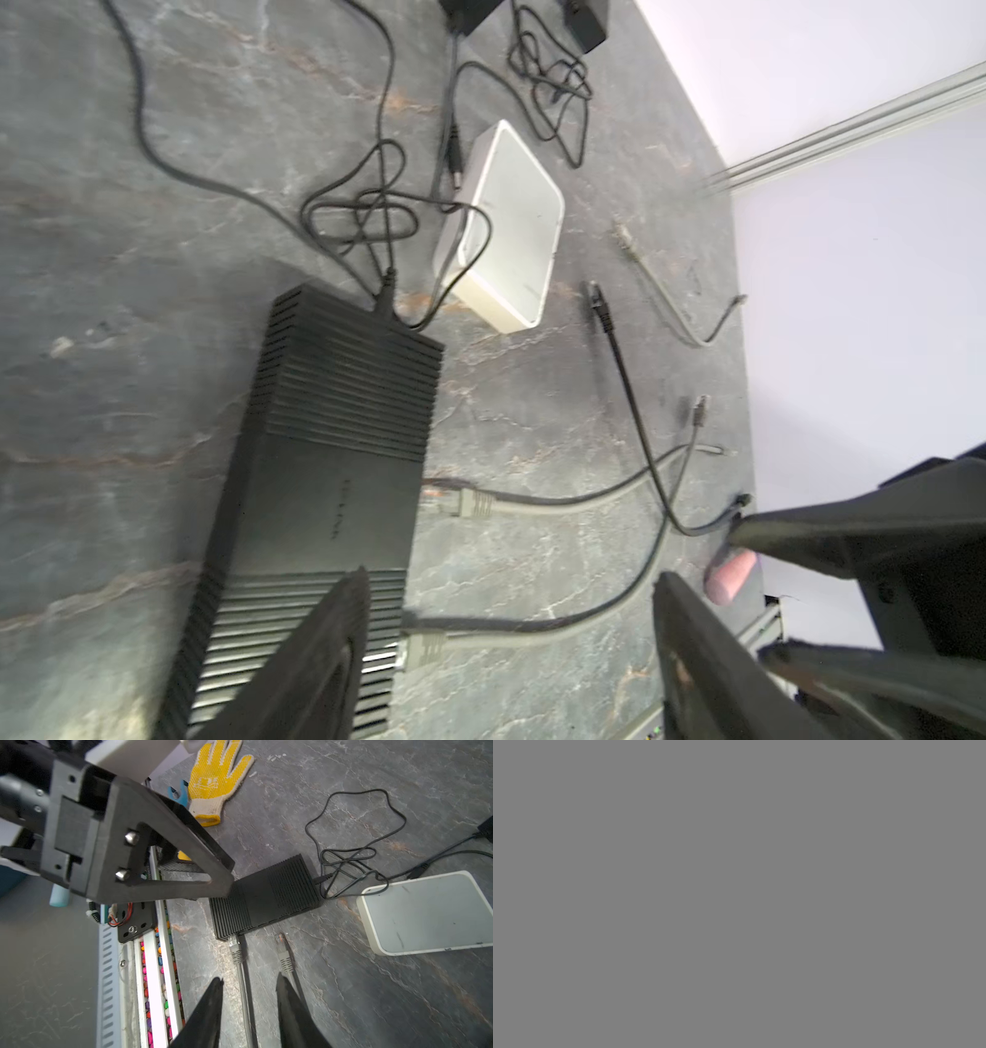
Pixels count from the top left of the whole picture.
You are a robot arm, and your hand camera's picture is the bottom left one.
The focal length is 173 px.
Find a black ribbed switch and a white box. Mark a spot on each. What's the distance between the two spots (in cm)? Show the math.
Black ribbed switch: pixel (266, 895), depth: about 22.6 cm
White box: pixel (427, 910), depth: about 17.6 cm
Offset in the image plane: about 15.9 cm
Depth offset = 22.6 - 17.6 = 5.0 cm
Straight-line distance = sqrt(offset in the image plane^2 + depth offset^2) = sqrt(15.9^2 + 5.0^2) = 16.7 cm
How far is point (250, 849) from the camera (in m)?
0.286
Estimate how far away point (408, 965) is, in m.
0.183
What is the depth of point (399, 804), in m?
0.243
